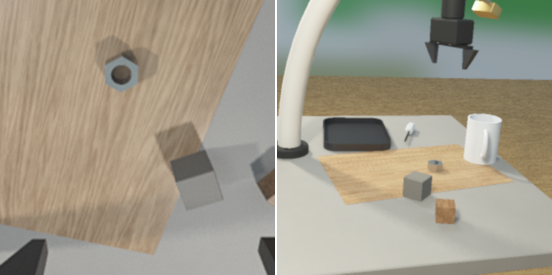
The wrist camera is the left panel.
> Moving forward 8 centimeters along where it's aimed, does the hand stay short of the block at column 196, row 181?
Yes.
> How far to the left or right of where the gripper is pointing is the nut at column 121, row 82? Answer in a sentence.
To line the gripper up with the nut at column 121, row 82, it needs to move 1.2 centimeters left.
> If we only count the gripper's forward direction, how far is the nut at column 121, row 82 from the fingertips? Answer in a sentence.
Moving straight along its axis, the tool tip reaches the level of the nut at column 121, row 82 after 22.8 centimeters.
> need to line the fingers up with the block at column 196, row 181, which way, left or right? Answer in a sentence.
To center on the block at column 196, row 181, the arm must translate right.
